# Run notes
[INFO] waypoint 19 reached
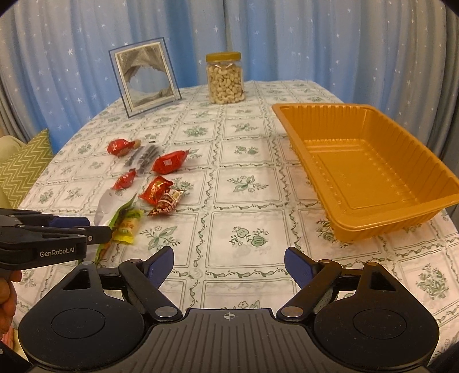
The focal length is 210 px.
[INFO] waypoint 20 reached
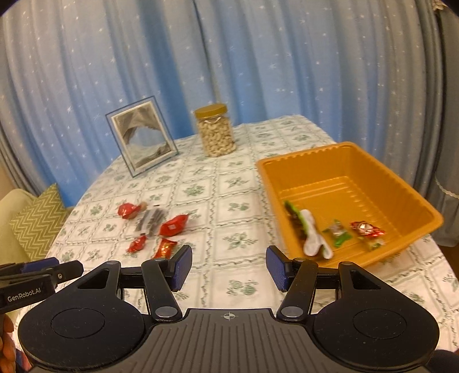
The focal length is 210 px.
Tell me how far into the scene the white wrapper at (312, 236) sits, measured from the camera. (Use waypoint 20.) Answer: The camera is 10.4in from the white wrapper at (312, 236).
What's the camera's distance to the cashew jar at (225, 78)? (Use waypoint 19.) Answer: 19.0in, roughly.
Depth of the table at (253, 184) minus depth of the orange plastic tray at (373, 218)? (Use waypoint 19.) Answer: Around 5.6in, I think.
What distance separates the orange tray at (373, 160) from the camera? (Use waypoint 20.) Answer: It's roughly 12.2in from the lens.
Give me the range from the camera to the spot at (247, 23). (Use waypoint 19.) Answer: Approximately 24.0in.
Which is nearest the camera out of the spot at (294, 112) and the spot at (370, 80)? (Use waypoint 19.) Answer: The spot at (294, 112) sits closer.
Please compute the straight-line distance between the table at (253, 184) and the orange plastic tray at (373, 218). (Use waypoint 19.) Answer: It comes to 6.6in.
